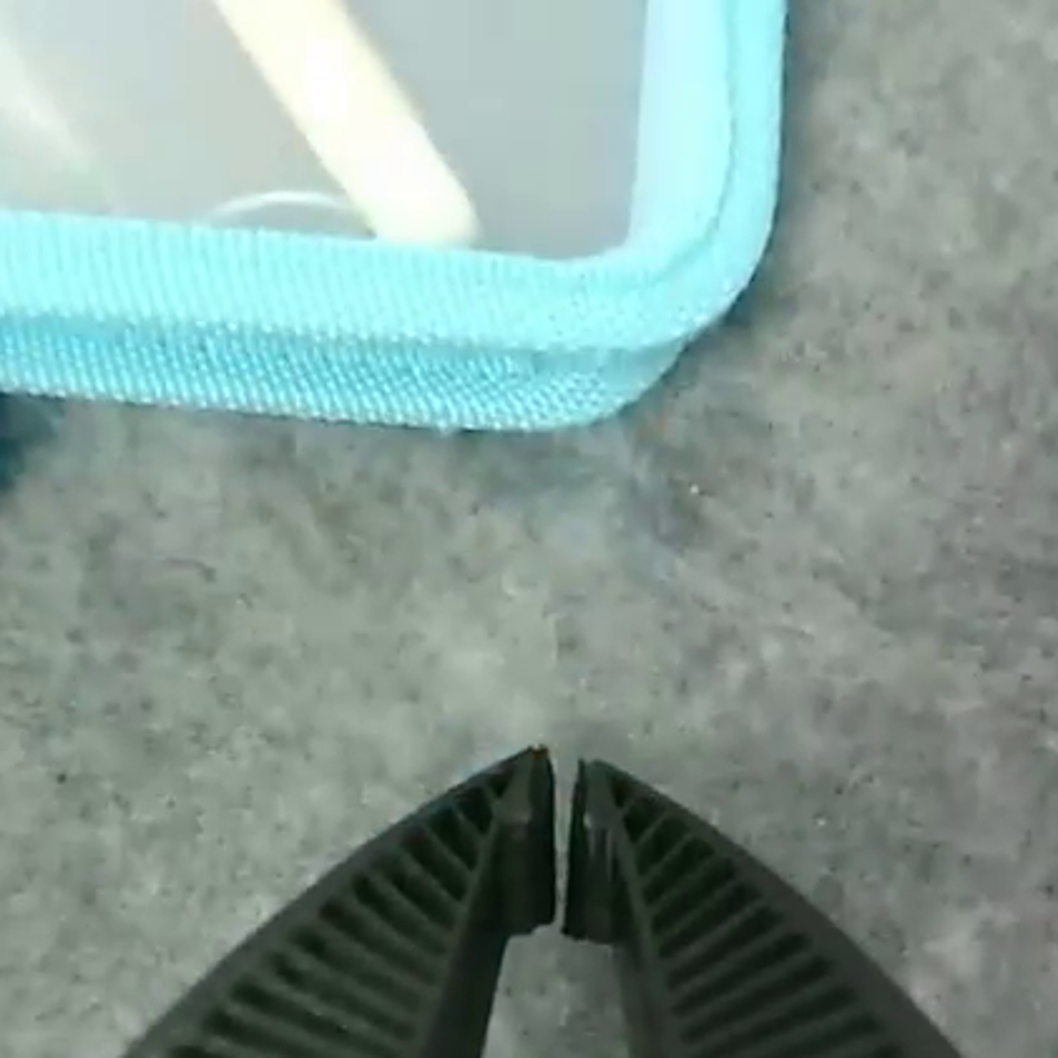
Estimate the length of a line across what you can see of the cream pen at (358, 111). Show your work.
Physical size ~ 1.3 cm
Opposite edges: (309, 145), (397, 86)
Apparent size = sqrt((397 - 309)**2 + (145 - 86)**2) = 106 px
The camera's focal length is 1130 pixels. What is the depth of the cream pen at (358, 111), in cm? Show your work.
Depth = focal length * physical size / apparent size = 1130 * 1.3 / 106 = 13.9 cm
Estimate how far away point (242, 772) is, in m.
0.134
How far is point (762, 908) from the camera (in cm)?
10.3
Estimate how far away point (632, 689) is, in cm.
13.8
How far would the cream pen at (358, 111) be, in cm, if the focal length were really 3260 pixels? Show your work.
Depth = focal length * physical size / apparent size = 3260 * 1.3 / 106 = 40.0 cm
